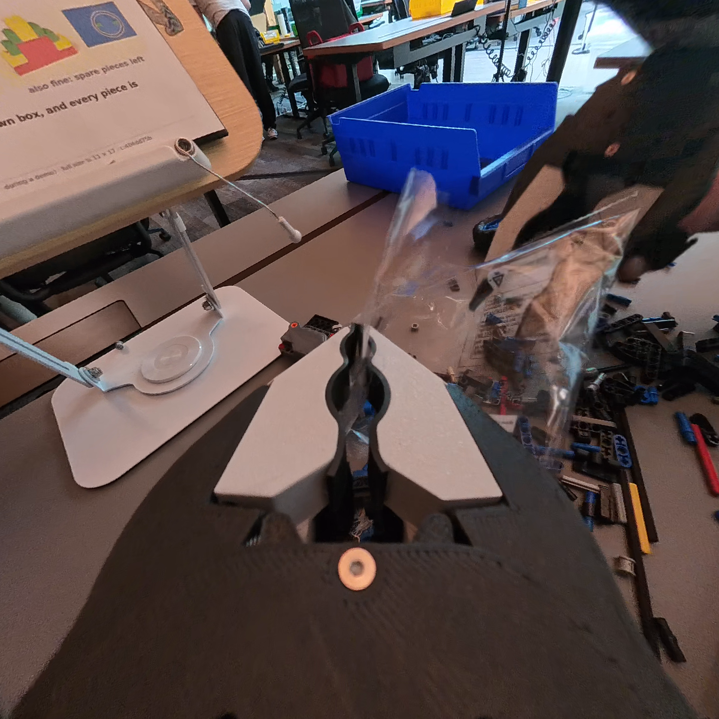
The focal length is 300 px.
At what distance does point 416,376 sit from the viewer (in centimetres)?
9.9

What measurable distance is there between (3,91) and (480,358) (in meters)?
0.308

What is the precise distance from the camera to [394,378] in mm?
98

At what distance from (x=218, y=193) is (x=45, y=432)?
302.2 cm

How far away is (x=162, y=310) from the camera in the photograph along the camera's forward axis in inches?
15.51

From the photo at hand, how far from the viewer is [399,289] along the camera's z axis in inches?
10.94

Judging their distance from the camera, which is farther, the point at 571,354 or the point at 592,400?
the point at 592,400

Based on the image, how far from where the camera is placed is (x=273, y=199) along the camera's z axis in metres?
2.428

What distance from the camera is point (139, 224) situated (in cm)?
110.1

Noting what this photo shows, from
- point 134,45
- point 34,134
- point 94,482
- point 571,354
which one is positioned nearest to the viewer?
point 571,354

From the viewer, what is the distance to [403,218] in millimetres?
142

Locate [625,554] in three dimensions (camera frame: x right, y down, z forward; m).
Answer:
(0.153, 0.112, 0.174)

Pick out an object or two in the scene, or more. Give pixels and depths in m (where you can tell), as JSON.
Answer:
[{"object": "clear plastic bag", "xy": [517, 311]}, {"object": "printed sheet", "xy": [89, 97], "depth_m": 0.186}, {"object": "blue plastic bin", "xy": [440, 143], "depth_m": 0.401}, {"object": "grey motor block", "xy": [311, 334], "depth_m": 0.292}]

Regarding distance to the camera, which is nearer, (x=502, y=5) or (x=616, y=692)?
(x=616, y=692)

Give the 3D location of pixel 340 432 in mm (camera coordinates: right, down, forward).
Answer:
(-5, 19, 80)

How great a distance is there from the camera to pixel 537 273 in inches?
6.31

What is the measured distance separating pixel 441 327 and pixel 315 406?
4.90 inches
